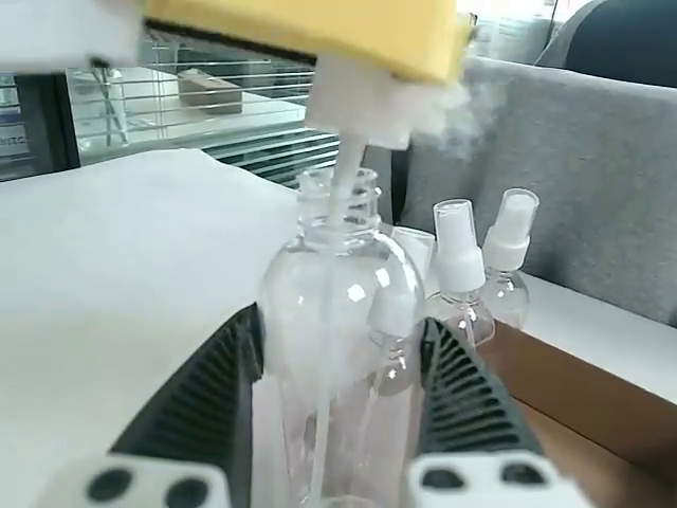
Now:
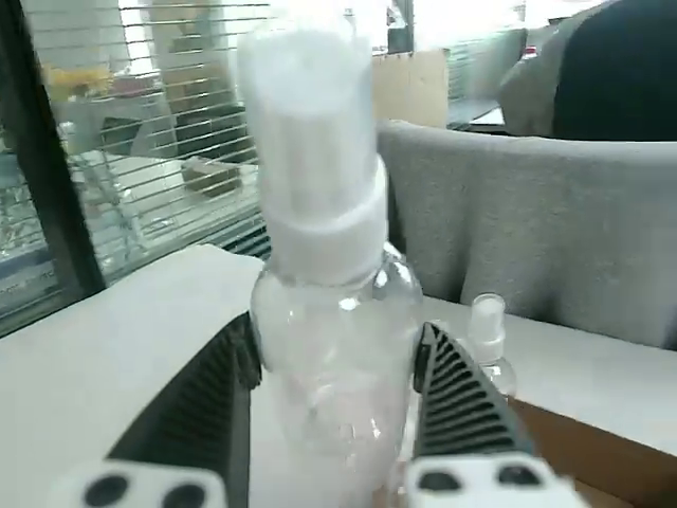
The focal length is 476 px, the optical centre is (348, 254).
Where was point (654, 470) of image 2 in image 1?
[663, 423]
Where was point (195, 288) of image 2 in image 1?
[173, 192]
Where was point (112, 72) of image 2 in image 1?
out of view
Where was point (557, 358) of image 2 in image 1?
[555, 315]
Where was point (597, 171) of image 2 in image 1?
[640, 112]
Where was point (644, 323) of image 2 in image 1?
[654, 293]
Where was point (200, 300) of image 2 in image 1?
[176, 203]
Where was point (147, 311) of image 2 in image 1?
[116, 204]
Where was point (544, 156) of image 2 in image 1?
[584, 89]
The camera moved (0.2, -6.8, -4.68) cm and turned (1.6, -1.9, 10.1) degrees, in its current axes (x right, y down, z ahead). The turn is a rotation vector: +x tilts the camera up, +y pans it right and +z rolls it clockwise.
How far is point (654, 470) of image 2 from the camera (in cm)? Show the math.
Same point in image 1: (663, 423)
Lens distortion: small
With the camera's turn undone = (663, 423) rotated by (-1.6, 1.9, -10.1) degrees = (716, 381)
Parallax in y = 381 - 470 = -89 px
Pixels from centre = 381 - 254 = 127 px
Depth = (focal length * move down - pixels from centre * move ahead) / parallax = (476 * (-6.8) - 127 * (-4.68)) / (-89) = (-3236.8 - (-594.36)) / (-89) = -2642.44 / (-89) = 29.7 cm
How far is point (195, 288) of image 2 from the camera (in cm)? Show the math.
Same point in image 1: (173, 192)
Lens distortion: small
With the camera's turn undone = (173, 192) rotated by (-1.6, 1.9, -10.1) degrees = (184, 236)
Parallax in y = 236 - 288 = -52 px
Pixels from centre = 236 - 254 = -18 px
Depth = (focal length * move down - pixels from centre * move ahead) / parallax = (476 * (-6.8) - (-18) * (-4.68)) / (-52) = (-3236.8 - 84.24) / (-52) = -3321.04 / (-52) = 63.9 cm
